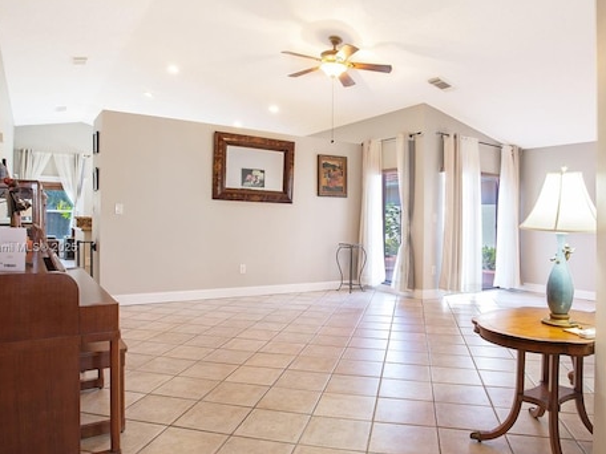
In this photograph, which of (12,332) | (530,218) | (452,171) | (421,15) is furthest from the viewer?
(452,171)

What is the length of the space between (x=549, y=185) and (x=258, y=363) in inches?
86.2

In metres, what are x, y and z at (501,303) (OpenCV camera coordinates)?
(2.72, 1.05, 5.50)

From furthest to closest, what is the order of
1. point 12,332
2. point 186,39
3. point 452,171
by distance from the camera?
point 452,171
point 186,39
point 12,332

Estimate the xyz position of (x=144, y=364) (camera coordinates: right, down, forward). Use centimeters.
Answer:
(-111, 97, 299)

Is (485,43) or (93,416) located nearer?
(93,416)

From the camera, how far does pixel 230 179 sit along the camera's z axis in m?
5.75

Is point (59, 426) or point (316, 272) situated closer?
point (59, 426)

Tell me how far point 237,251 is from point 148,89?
3.02 m

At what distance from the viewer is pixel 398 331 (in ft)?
13.0

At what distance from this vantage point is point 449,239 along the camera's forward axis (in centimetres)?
589

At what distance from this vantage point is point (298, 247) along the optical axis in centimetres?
622

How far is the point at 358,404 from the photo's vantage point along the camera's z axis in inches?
90.1

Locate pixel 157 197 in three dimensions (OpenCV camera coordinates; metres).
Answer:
(-1.78, -0.36, 5.32)

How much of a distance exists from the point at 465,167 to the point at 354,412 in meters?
4.84

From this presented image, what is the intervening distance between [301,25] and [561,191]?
136 inches

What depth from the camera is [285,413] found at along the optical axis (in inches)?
85.7

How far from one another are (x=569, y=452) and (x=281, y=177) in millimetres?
4893

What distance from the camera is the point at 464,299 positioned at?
575 centimetres

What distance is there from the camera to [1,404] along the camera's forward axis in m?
1.50

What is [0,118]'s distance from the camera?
549 centimetres

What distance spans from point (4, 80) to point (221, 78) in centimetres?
273

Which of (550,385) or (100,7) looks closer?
(550,385)
